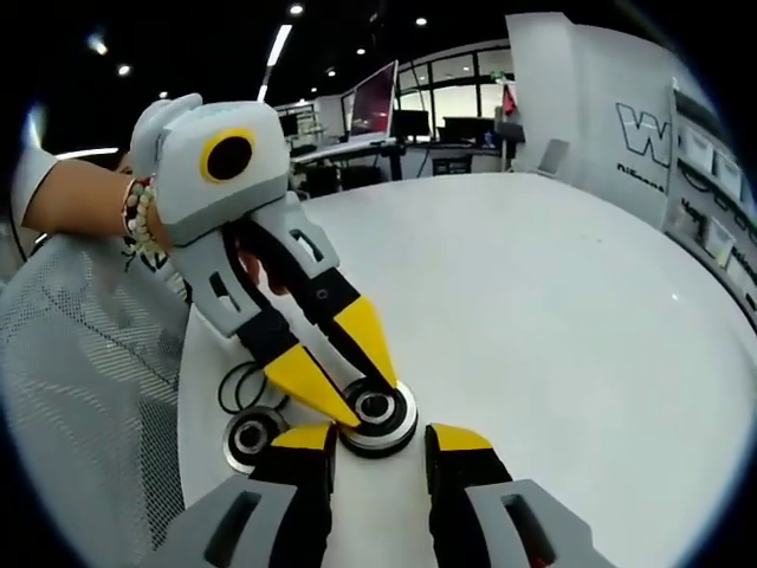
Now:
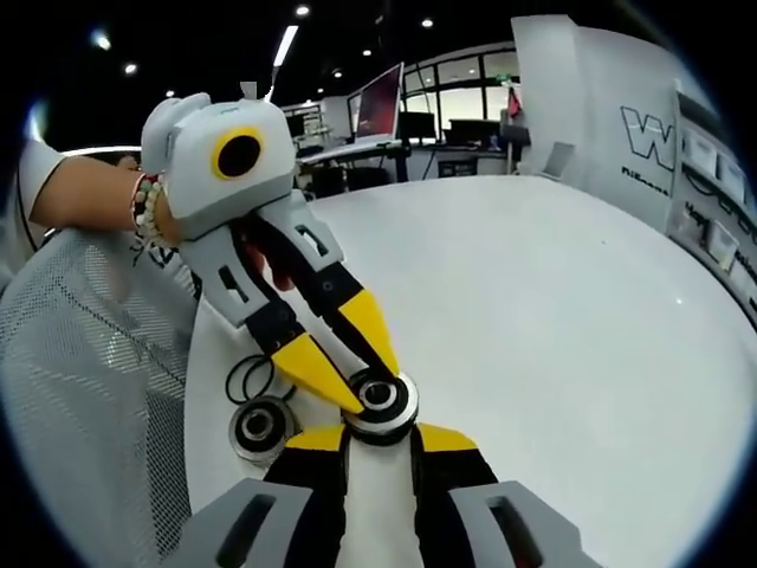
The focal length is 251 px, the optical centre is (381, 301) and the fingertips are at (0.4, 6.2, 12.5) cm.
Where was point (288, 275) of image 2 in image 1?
[282, 280]
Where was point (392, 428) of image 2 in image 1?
[391, 441]
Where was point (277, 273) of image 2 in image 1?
[272, 278]
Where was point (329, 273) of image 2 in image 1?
[324, 281]
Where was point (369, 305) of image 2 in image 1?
[366, 314]
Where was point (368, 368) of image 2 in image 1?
[365, 378]
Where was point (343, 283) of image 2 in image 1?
[339, 290]
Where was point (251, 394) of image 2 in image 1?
[244, 404]
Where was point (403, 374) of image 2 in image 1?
[401, 384]
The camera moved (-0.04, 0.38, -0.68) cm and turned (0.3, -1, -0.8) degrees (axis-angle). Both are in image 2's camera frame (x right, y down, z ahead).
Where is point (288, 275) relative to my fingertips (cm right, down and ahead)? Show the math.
In image 1: (282, 280)
Lens distortion: small
With the camera's turn undone = (282, 280) rotated by (-0.3, 1, 0.8) degrees = (287, 280)
Shift in y = 280 - 275 = 5 px, too small to triangulate
Depth: about 15.3 cm
Right of the camera: about -6.0 cm
Down from the camera: about -1.7 cm
Offset = (right, down, depth) - fingertips = (-6.0, -1.7, 15.3) - (0.4, 6.2, 12.5) = (-6.4, -7.9, 2.8) cm
Between the fingers? no
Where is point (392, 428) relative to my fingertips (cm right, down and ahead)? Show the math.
In image 1: (391, 441)
Lens distortion: too large to triangulate
Depth: about 11.1 cm
Right of the camera: about 0.6 cm
Down from the camera: about 6.1 cm
Offset = (right, down, depth) - fingertips = (0.6, 6.1, 11.1) - (0.4, 6.2, 12.5) = (0.2, -0.1, -1.4) cm
Between the fingers? yes
